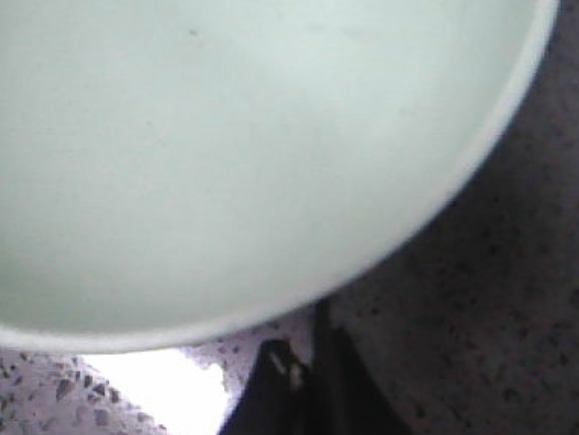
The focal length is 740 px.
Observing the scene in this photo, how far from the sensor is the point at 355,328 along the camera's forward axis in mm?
148

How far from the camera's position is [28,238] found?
138 mm

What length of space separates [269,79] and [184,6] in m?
0.025

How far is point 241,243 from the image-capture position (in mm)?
142

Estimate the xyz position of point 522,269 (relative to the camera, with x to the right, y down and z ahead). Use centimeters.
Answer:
(4.6, 1.0, 14.7)

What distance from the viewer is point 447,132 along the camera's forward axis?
0.113 meters

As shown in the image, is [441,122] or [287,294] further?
[441,122]

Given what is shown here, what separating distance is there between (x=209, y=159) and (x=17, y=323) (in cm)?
5.9

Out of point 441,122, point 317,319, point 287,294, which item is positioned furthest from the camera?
point 317,319

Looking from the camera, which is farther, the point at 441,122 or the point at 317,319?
the point at 317,319

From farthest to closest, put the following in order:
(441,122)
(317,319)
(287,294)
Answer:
(317,319)
(441,122)
(287,294)

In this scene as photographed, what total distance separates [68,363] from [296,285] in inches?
2.82

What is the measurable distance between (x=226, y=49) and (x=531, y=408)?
0.310 feet

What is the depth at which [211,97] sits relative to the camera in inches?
6.10

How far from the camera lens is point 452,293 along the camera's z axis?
147 mm

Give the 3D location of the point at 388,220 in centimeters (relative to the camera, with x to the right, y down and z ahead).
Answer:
(1.4, 0.0, 10.2)

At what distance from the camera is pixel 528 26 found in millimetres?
98

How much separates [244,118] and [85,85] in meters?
0.035

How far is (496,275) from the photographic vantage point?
147mm

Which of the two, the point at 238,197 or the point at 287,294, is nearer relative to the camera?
the point at 287,294

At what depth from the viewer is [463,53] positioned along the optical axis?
0.408 feet

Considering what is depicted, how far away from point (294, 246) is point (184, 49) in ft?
0.171

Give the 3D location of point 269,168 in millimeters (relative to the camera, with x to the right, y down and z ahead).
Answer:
(-4, -10, 150)
